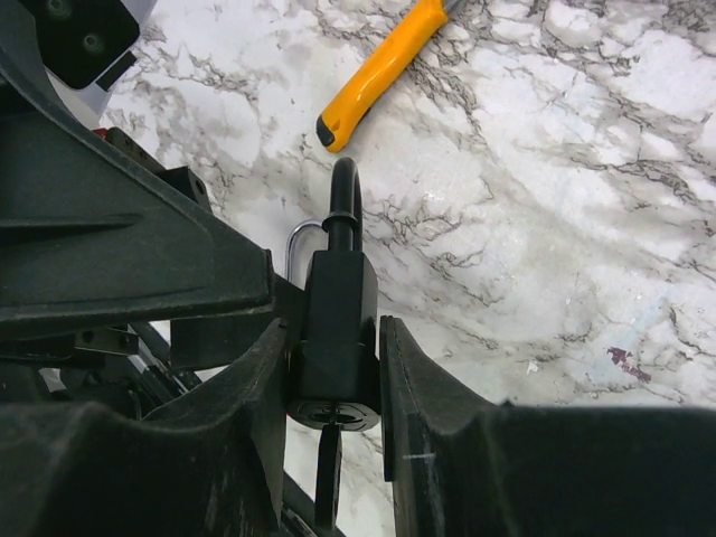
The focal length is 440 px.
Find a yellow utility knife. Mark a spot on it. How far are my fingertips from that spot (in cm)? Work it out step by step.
Where the fingertips would meet: pixel (344, 329), depth: about 14.9 cm
Yellow utility knife: pixel (337, 123), depth: about 30.9 cm
Forward = object depth - fingertip depth = 30.9 - 14.9 = 16.0 cm
Right of the fingertips: about -1.1 cm
Down from the fingertips: about -12.4 cm
Straight-line distance = sqrt(forward^2 + right^2 + down^2) = sqrt(16.0^2 + (-1.1)^2 + (-12.4)^2) = 20.3 cm
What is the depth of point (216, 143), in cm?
38.8
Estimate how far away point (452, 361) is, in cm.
28.5
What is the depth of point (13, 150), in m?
0.113
